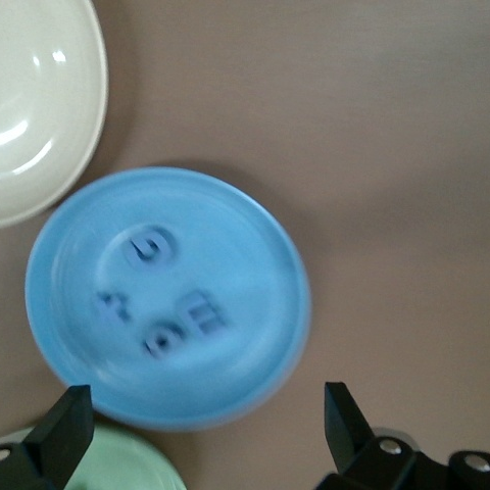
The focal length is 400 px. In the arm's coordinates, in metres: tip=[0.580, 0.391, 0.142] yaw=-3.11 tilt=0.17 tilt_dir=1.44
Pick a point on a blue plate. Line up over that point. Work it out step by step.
Blue plate: at (252, 256)
Where the gripper would land: (222, 274)
Offset right in the image ~ 0.022 m
Offset up in the image ~ 0.015 m
Image right, in the arm's axes = (cos(yaw), sin(yaw)) = (cos(-3.11), sin(-3.11)) = (-1.000, -0.032)
Image up, in the arm's axes = (-sin(yaw), cos(yaw)) = (0.032, -1.000)
Move = offset right * image right + offset up * image up = 0.022 * (-1.000, -0.032) + 0.015 * (0.032, -1.000) = (-0.022, -0.016) m
Goal = tip + move = (0.580, 0.391) + (-0.022, -0.016) = (0.558, 0.375) m
Length of the move = sqrt((-0.022)**2 + (-0.016)**2) = 0.027 m
Lined up before the move (within 0.02 m)? 0.027 >= 0.02, so no
